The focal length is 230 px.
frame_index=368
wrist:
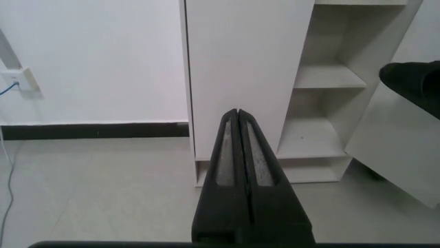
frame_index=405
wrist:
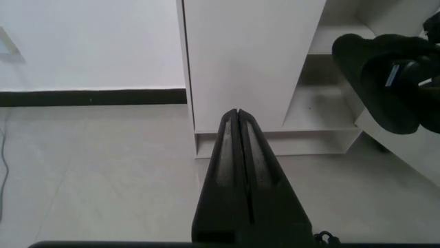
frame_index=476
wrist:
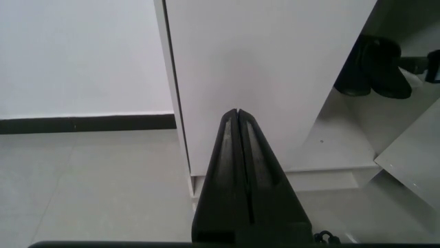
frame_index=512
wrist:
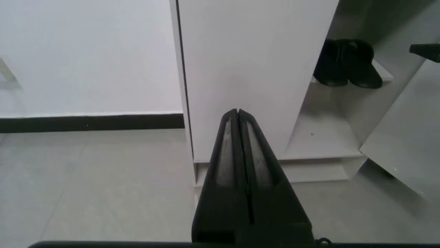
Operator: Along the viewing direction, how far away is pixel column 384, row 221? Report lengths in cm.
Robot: 46 cm
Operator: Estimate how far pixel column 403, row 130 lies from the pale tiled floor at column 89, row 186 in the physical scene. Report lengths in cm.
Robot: 60 cm
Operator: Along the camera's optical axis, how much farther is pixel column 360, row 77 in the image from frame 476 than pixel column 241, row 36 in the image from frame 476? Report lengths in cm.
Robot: 10 cm
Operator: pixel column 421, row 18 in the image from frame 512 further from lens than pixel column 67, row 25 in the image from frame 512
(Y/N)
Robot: N
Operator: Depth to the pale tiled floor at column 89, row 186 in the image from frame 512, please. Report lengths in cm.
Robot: 48 cm
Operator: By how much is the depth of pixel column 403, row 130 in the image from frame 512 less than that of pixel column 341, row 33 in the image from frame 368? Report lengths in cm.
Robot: 14 cm
